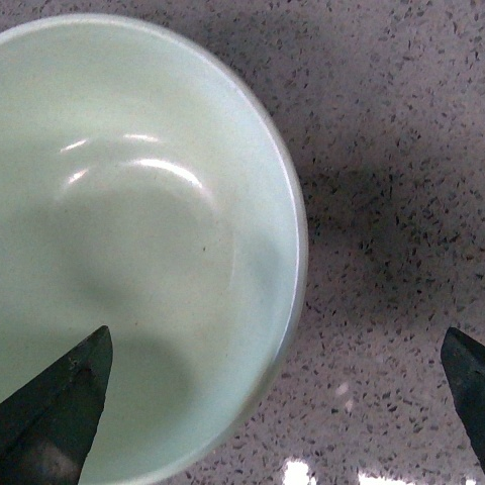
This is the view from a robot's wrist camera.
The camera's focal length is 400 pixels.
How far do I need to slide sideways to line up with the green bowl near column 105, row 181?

6.0 centimeters left.

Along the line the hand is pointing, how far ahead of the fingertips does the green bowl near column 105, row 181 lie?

7.8 centimeters.

